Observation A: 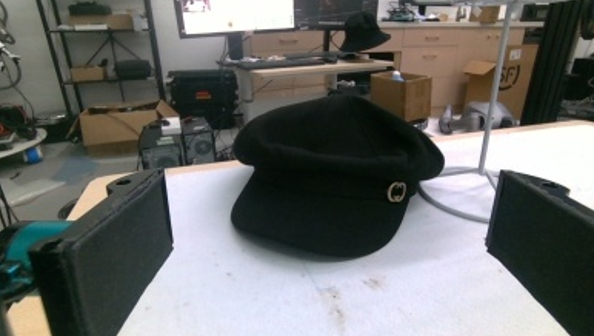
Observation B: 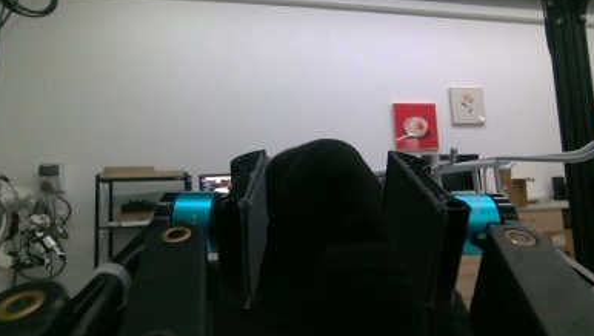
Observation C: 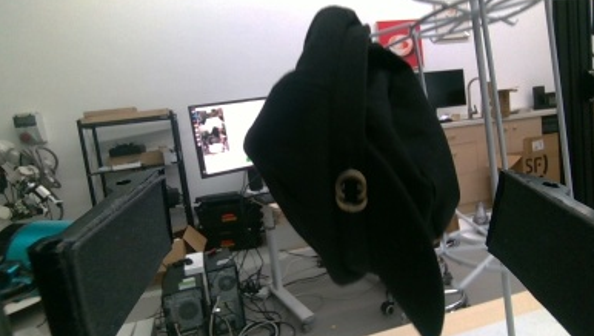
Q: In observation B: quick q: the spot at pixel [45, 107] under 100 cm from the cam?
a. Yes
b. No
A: b. No
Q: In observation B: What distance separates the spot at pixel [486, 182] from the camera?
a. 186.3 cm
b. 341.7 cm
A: b. 341.7 cm
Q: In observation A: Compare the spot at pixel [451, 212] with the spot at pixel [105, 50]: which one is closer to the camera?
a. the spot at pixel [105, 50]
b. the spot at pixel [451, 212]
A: b. the spot at pixel [451, 212]
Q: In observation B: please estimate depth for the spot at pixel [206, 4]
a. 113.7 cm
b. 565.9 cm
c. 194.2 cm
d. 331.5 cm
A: d. 331.5 cm
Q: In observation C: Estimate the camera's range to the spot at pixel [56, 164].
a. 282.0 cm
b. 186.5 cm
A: a. 282.0 cm
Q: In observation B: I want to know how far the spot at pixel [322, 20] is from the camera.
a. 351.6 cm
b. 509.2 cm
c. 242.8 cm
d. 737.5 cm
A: a. 351.6 cm
